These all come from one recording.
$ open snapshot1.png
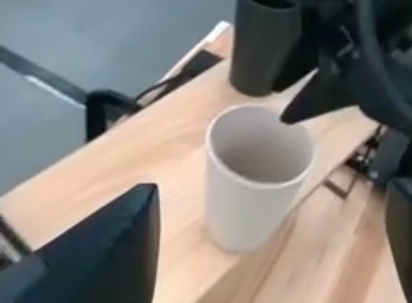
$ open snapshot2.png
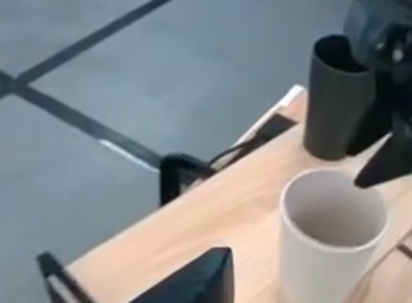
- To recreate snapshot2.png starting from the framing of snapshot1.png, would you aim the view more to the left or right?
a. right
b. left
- b
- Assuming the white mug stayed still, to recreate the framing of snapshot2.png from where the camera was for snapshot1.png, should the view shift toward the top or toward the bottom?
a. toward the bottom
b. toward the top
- b
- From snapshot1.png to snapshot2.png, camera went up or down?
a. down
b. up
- b
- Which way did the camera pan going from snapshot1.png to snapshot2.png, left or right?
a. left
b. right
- a
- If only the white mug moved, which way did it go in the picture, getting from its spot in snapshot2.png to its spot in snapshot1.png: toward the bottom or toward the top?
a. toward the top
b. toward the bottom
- a
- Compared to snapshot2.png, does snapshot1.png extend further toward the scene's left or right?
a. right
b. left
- a
